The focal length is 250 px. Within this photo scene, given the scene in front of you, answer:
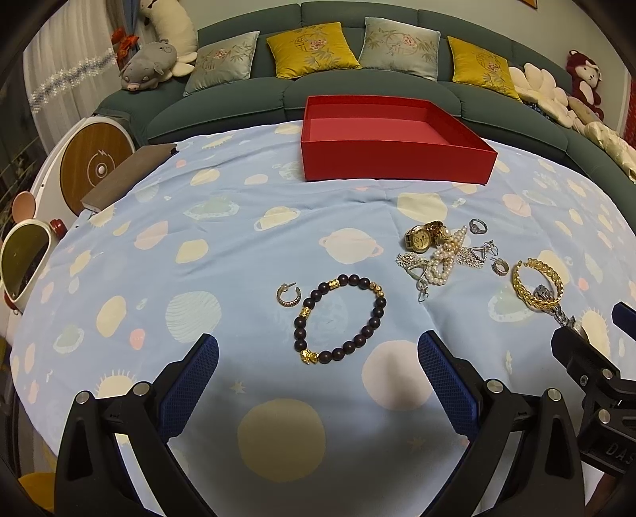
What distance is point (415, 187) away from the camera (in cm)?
24.9

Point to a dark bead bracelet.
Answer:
(340, 318)

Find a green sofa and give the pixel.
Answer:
(358, 92)

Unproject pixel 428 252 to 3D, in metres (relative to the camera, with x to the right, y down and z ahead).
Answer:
(0.092, -0.012, 0.194)

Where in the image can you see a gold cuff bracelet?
(537, 284)

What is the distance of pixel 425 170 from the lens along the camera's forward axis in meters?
0.249

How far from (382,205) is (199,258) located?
0.590 feet

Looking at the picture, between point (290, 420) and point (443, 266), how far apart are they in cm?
15.8

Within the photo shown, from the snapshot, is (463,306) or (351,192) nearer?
(463,306)

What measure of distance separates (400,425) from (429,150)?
25.5cm

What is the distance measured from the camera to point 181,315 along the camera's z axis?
6.59 inches

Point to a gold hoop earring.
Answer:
(289, 295)

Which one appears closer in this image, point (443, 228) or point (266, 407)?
point (266, 407)

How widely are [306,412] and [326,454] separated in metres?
0.028

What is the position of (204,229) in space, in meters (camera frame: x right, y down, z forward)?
(-0.116, -0.039, 0.229)

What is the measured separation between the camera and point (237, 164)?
313 millimetres

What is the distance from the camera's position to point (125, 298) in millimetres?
179

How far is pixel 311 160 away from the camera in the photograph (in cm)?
24.4

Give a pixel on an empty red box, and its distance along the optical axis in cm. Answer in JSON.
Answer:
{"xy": [394, 147], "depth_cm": 22.9}

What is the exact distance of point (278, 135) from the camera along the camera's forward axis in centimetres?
36.5

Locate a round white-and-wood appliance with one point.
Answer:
[93, 167]

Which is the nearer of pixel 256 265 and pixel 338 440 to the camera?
pixel 338 440

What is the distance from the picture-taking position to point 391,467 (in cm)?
9.9
